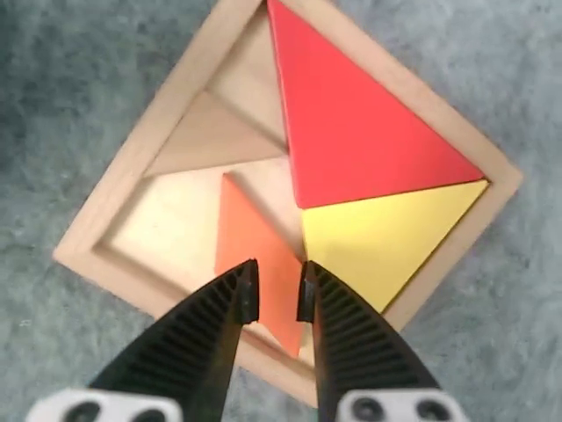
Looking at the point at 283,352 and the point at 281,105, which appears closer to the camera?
the point at 281,105

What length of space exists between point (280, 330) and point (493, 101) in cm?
11.4

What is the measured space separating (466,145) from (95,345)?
0.497 ft

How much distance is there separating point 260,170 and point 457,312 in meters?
0.098

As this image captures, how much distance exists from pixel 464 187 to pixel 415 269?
0.034 meters

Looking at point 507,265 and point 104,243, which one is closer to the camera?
point 104,243

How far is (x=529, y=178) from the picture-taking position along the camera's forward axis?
152 mm

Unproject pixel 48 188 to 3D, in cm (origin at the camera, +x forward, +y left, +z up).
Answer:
(13.4, 7.6, 0.6)

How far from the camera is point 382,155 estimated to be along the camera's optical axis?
13.7 cm

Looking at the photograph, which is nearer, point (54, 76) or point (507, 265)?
point (54, 76)

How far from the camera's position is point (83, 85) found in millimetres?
128

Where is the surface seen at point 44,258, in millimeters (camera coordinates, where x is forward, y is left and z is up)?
(138, 80, -18)

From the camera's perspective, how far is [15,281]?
0.455ft

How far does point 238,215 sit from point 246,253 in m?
0.014

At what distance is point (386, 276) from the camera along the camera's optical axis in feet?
0.484

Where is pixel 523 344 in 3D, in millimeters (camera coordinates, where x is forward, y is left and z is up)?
(168, -104, -58)

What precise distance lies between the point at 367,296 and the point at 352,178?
0.148 ft

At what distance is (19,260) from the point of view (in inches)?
5.41

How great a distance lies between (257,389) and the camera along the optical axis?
160 mm

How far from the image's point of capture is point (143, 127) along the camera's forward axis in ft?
0.427

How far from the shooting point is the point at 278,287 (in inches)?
5.77
